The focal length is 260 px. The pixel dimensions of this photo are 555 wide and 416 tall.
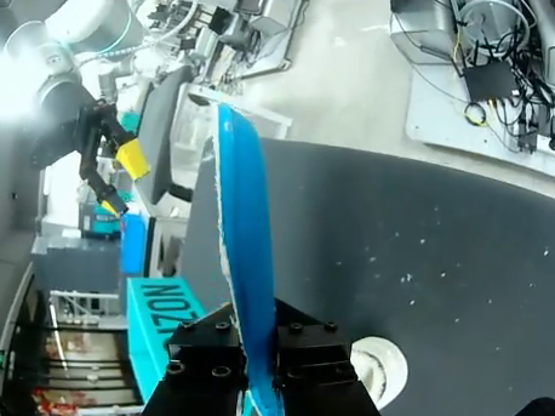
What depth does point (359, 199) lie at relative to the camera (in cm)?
27.3

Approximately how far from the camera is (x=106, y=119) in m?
0.214

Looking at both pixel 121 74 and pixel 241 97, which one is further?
pixel 241 97

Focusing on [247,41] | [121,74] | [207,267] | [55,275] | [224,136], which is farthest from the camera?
[247,41]

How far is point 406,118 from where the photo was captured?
930 millimetres

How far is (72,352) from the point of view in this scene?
2422mm

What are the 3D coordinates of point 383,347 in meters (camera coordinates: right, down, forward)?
(0.105, 0.133, 0.206)

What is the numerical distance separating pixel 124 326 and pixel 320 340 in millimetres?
4400

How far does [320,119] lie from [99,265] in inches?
65.93

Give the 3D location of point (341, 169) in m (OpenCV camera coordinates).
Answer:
(0.076, -0.046, 0.298)

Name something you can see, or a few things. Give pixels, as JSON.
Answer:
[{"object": "blue underside", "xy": [242, 226]}]

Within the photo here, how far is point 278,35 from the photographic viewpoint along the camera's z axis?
156.7 cm

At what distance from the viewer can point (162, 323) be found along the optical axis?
1.450 ft

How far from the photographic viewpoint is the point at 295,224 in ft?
1.136

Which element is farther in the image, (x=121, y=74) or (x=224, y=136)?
(x=121, y=74)

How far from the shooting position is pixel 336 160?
30.4cm

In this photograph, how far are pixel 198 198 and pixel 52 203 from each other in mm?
5529

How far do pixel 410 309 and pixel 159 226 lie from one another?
126.4cm
